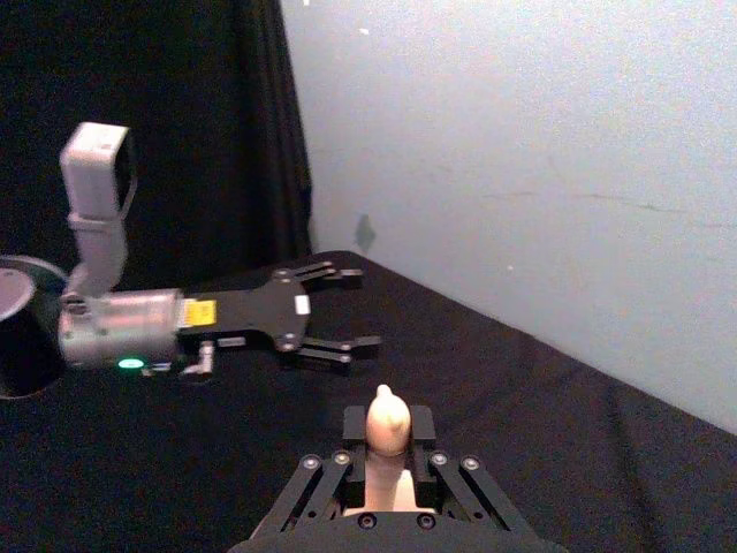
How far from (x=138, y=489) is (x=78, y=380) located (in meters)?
0.210

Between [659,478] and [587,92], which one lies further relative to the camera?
[587,92]

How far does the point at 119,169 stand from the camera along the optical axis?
0.800 ft

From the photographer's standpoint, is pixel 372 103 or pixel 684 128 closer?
pixel 684 128

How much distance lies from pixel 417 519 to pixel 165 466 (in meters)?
0.350

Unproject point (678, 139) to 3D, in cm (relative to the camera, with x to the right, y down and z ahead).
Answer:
(24.8, -10.9, 35.6)

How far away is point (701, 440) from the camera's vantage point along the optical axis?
0.366 metres

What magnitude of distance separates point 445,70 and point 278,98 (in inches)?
17.60

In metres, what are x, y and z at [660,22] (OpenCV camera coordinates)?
(0.227, -0.196, 0.346)

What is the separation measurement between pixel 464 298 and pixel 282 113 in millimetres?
539

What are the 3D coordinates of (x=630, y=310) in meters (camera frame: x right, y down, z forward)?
(0.251, 0.032, 0.428)

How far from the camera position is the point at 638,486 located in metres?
0.331

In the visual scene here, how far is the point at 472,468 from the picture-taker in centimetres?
13.0

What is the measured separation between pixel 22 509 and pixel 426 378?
356mm

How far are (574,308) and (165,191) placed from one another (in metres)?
0.771

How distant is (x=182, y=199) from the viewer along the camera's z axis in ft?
3.011

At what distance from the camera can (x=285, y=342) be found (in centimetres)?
32.6

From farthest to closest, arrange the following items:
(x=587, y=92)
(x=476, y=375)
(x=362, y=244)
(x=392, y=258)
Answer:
(x=362, y=244)
(x=392, y=258)
(x=476, y=375)
(x=587, y=92)

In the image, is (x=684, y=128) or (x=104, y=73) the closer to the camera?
(x=684, y=128)

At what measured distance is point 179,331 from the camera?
1.067ft

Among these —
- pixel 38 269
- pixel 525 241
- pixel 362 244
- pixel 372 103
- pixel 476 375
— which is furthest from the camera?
pixel 362 244

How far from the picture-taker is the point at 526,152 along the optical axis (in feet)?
1.580

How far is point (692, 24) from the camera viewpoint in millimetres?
330
